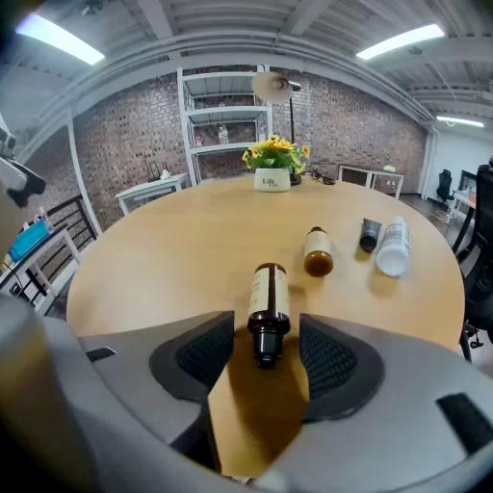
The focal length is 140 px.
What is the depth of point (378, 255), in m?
0.146
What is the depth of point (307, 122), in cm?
200.1
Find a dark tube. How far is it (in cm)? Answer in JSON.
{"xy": [370, 235], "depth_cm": 17.1}
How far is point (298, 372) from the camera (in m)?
0.079
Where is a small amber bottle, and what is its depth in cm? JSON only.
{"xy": [319, 253], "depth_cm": 14.2}
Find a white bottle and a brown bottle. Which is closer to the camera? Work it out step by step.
White bottle: at (395, 247), depth: about 13.1 cm
Brown bottle: at (270, 306), depth: about 9.5 cm
Depths: 9.5 < 13.1
Answer: brown bottle
